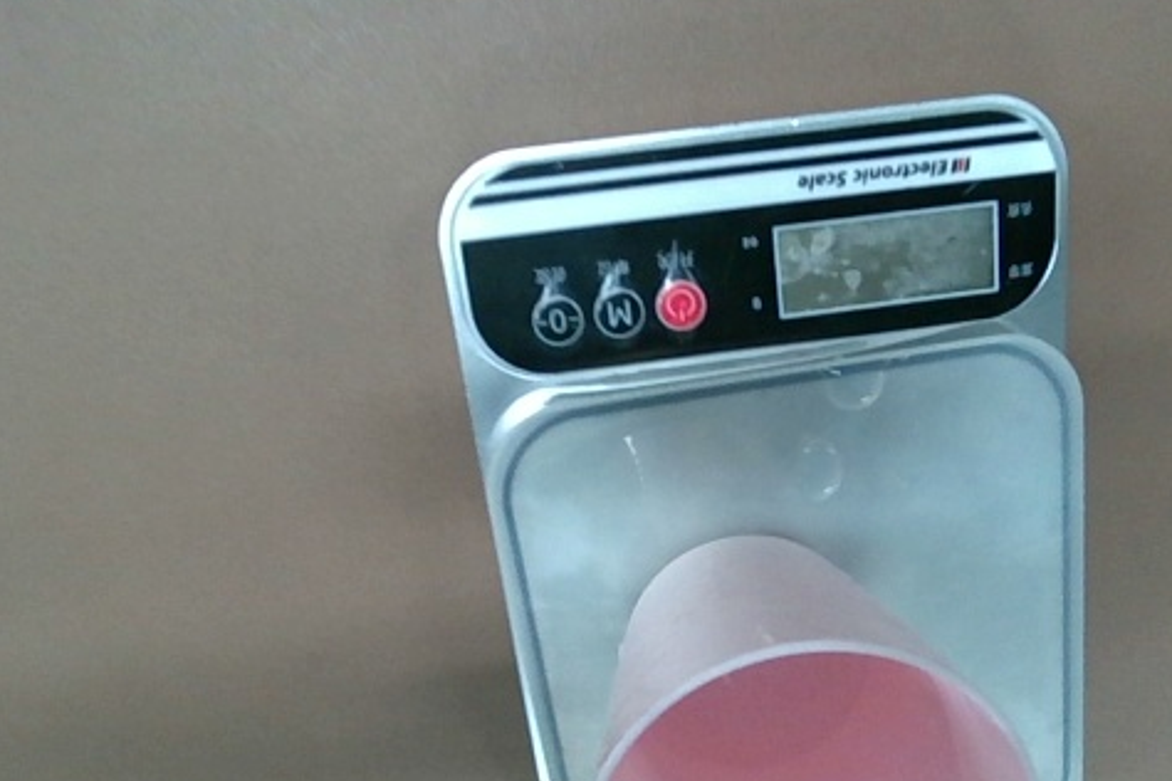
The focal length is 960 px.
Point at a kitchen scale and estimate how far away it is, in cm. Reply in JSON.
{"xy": [787, 327], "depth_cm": 23.2}
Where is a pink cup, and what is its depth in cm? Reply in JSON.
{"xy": [822, 772], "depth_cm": 22.2}
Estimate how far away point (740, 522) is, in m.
0.234
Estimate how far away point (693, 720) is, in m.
0.235
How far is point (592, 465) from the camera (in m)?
0.227
